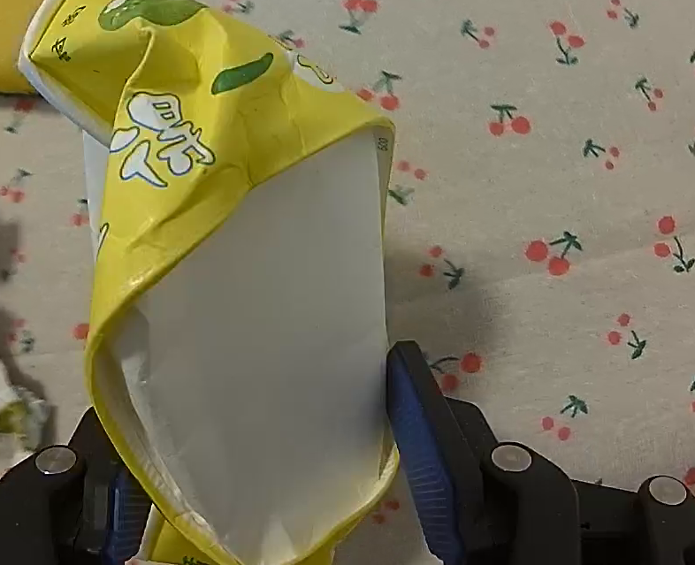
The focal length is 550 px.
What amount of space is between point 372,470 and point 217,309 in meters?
0.049

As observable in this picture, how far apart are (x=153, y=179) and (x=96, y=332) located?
0.073ft

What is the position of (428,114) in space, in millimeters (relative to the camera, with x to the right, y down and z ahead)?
(27, -54, 172)

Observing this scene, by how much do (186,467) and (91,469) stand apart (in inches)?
0.59

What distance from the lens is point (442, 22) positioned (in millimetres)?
178

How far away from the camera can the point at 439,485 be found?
0.263ft

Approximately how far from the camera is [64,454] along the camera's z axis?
7.5cm

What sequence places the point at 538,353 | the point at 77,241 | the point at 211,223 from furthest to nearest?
the point at 77,241
the point at 538,353
the point at 211,223

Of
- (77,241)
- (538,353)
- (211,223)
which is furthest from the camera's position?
(77,241)

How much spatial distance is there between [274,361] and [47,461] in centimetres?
4.0

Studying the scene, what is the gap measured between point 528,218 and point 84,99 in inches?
5.09

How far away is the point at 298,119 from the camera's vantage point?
0.083m

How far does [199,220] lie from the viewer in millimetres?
70

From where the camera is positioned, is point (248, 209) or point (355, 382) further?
point (355, 382)

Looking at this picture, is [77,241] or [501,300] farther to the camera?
[77,241]

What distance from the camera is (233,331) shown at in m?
0.081

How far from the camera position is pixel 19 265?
0.184 metres

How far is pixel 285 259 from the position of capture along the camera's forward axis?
86 mm

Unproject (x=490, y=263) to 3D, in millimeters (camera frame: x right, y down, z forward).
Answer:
(43, -5, 161)

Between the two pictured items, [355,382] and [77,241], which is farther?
[77,241]

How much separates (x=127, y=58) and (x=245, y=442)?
0.065 metres

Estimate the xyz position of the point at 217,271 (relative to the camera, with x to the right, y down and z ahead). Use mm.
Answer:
(-19, -1, 77)

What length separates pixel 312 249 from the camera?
0.296 ft
